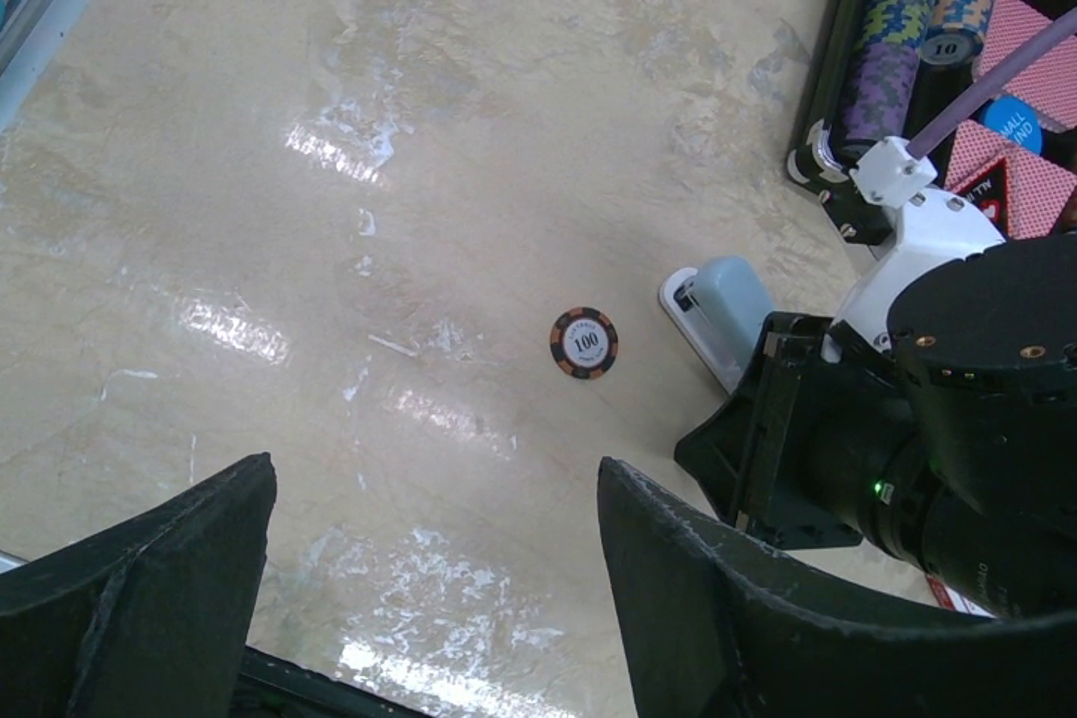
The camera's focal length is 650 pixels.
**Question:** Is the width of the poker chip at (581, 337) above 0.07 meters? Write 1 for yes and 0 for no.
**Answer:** 0

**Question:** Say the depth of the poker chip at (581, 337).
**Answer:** 0.356 meters

